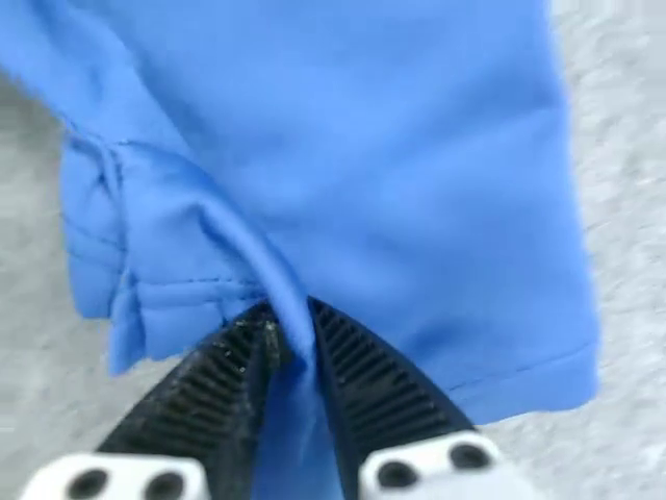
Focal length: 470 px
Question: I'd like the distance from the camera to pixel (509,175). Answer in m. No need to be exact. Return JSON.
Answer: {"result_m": 0.15}

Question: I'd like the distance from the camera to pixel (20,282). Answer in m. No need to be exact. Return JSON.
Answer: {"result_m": 0.15}

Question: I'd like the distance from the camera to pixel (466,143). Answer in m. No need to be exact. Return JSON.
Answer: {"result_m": 0.14}

